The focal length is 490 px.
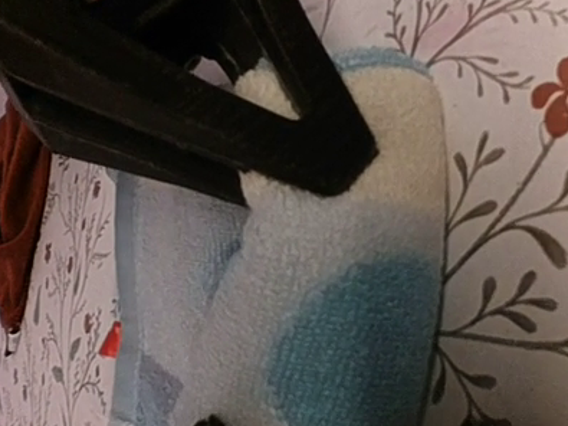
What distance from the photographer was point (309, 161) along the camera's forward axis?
9.2cm

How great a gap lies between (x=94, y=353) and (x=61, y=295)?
7.5 cm

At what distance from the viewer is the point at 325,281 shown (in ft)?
0.298

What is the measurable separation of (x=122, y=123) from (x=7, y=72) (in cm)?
2.9

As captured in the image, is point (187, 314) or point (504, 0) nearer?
point (504, 0)

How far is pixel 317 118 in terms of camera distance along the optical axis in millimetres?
94

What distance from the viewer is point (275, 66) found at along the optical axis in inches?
3.93

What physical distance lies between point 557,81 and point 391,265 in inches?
2.14

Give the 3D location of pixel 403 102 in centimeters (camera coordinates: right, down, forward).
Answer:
(2.6, -2.5, 10.5)

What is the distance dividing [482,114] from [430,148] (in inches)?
0.61

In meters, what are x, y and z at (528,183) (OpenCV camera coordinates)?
(0.051, -0.006, 0.094)

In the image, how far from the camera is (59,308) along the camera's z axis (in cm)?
30.0

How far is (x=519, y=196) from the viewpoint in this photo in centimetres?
9.5

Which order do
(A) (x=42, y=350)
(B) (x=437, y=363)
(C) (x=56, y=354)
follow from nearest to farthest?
(B) (x=437, y=363) → (C) (x=56, y=354) → (A) (x=42, y=350)

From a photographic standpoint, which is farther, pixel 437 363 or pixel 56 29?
pixel 437 363

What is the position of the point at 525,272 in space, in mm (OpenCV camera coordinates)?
(49, 13, 92)

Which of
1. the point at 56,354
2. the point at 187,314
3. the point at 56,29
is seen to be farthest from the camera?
the point at 56,354

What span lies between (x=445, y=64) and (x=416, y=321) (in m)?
0.065

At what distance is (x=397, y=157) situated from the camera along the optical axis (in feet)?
0.329

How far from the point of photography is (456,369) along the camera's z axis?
9.9cm

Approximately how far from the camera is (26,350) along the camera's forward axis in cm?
35.9

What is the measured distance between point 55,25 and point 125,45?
0.047ft
